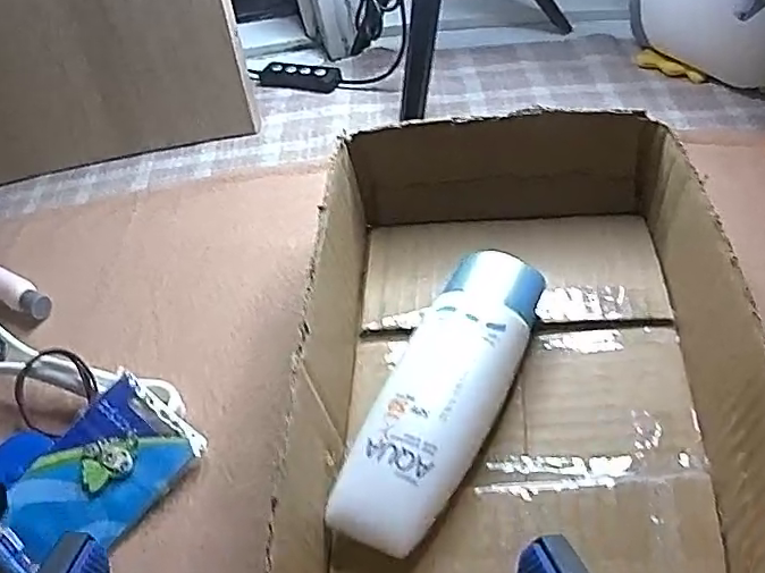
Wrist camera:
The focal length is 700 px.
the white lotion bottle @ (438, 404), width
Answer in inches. Approximately 1.8 in
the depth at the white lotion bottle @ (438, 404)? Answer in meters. Approximately 0.271 m
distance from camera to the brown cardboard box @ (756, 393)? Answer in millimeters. Approximately 219 mm
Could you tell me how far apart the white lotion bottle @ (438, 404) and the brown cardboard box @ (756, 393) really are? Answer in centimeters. Approximately 12.5 cm
